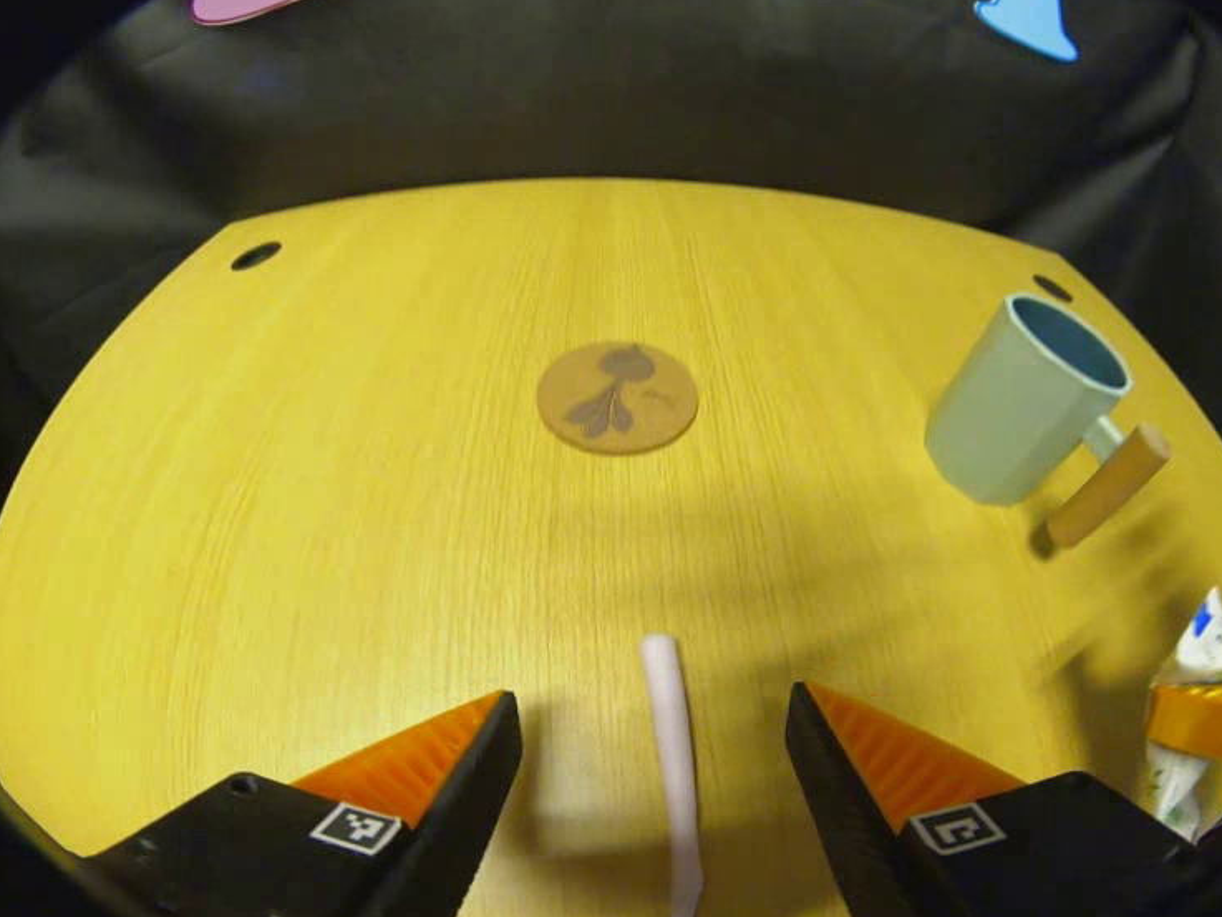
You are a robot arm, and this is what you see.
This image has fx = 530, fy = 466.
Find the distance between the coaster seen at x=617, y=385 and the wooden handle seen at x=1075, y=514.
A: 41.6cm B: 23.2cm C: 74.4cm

B: 23.2cm

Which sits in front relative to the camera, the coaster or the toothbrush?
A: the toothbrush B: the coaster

A: the toothbrush

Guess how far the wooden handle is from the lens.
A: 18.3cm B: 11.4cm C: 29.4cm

A: 18.3cm

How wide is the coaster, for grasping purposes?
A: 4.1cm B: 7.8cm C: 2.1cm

B: 7.8cm

